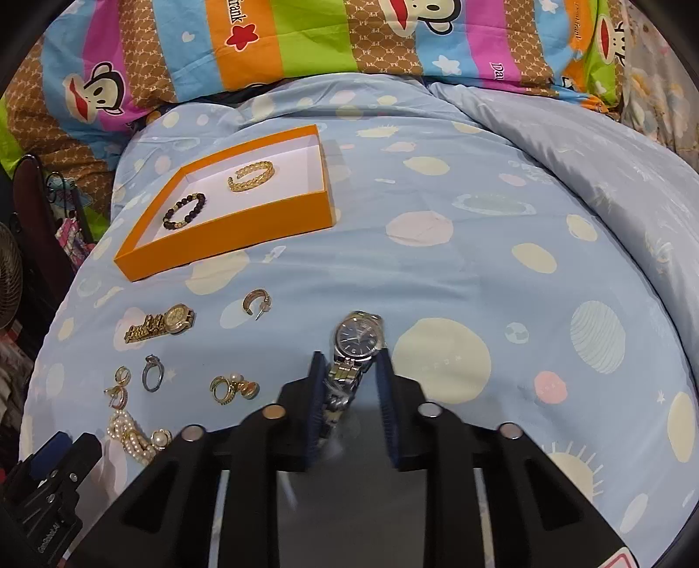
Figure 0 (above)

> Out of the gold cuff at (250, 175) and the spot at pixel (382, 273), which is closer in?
spot at pixel (382, 273)
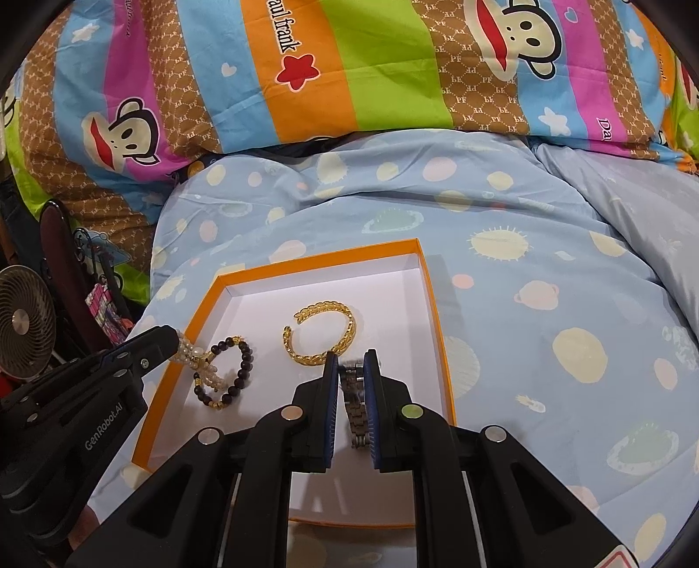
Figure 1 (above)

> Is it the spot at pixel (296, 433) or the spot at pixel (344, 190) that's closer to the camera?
spot at pixel (296, 433)
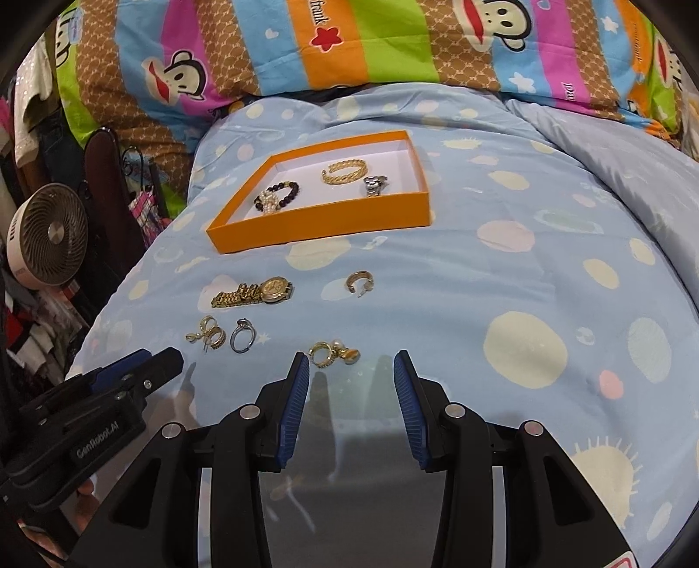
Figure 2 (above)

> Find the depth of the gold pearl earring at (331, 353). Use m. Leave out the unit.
0.144
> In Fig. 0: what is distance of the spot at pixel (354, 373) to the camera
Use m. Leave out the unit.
0.117
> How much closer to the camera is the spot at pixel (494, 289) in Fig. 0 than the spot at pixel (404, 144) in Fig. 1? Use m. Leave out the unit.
0.199
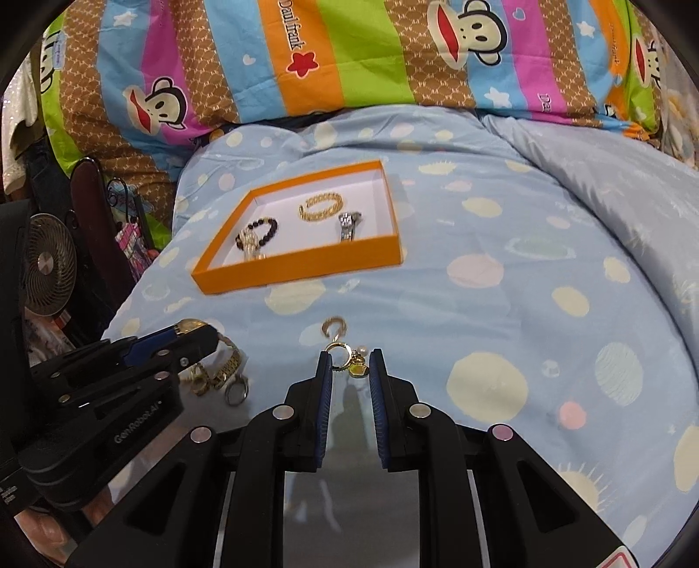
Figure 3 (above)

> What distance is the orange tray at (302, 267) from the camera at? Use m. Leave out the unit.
0.228
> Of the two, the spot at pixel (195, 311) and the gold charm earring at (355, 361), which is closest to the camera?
gold charm earring at (355, 361)
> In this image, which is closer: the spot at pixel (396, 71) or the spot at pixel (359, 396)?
spot at pixel (359, 396)
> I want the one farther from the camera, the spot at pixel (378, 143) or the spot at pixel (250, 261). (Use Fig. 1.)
spot at pixel (378, 143)
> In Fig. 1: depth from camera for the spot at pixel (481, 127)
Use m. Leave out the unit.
0.333
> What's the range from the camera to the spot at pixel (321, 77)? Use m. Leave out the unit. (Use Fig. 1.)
0.319
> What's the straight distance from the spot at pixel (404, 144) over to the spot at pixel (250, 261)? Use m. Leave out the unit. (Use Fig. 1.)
0.265
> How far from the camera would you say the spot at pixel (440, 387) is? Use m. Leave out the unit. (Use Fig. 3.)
0.142
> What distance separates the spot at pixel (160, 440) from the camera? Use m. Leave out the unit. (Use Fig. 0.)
0.104
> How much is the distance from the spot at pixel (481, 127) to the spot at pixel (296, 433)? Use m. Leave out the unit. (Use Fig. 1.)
0.459
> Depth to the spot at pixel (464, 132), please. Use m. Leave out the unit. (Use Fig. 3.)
0.405
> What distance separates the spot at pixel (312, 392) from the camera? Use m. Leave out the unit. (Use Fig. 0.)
0.089
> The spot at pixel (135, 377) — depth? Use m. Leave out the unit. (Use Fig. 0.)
0.134
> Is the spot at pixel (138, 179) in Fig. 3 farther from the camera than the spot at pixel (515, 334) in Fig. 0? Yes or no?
yes
